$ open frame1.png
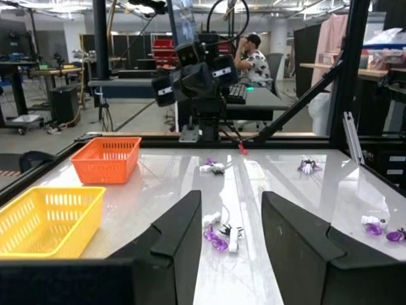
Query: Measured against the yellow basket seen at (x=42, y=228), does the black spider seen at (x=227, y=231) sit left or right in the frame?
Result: right
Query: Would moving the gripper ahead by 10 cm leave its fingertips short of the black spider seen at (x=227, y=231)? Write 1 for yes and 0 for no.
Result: 1
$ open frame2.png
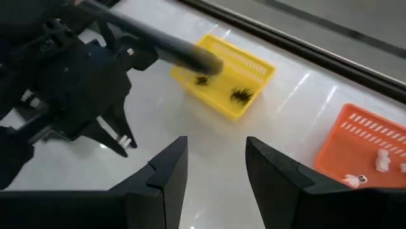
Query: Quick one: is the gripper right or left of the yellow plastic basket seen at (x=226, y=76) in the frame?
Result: left
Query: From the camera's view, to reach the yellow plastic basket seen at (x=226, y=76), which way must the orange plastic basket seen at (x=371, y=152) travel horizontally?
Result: left
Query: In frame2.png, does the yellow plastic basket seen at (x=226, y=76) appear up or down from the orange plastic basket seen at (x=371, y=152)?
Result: up
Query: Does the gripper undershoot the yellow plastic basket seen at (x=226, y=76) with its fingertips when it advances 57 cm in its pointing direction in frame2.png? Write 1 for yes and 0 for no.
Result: 0
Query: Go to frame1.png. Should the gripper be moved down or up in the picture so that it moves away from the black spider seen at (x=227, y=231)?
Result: up
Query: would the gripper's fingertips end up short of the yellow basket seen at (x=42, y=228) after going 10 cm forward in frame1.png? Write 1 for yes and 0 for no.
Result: 1
